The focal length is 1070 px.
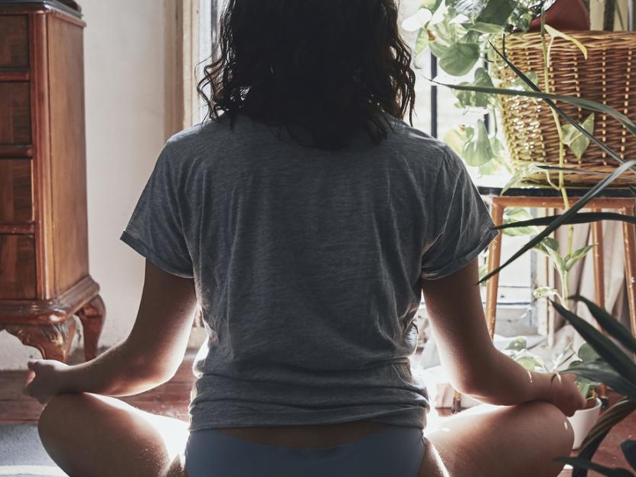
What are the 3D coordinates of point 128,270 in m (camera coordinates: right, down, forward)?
(-0.57, 0.10, 3.24)

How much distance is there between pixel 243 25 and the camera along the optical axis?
4.96ft

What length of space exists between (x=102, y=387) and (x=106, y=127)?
1.55 m

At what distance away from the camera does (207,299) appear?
1.58 meters

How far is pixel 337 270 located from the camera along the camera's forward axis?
4.86 ft

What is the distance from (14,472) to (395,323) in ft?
3.18

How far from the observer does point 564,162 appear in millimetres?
2266

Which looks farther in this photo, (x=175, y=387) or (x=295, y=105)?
(x=175, y=387)

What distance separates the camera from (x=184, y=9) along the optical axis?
316cm

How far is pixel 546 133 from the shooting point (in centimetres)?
227

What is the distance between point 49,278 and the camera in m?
2.50

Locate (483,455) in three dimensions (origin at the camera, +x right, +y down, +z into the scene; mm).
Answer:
(261, 341, 1694)

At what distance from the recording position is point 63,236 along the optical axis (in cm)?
263

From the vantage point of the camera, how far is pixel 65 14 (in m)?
2.62

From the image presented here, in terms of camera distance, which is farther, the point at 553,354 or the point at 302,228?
the point at 553,354

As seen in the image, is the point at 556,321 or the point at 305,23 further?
the point at 556,321

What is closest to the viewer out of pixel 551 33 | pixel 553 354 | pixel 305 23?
pixel 305 23

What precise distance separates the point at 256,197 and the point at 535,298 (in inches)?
77.9

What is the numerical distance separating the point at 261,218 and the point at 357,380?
26cm

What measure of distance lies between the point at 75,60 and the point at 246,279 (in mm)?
1471

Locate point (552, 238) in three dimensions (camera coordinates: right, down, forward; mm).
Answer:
(589, 0, 2677)

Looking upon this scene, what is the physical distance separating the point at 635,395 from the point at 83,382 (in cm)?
97

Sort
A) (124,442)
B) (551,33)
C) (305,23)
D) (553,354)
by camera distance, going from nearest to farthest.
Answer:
(305,23) < (124,442) < (551,33) < (553,354)
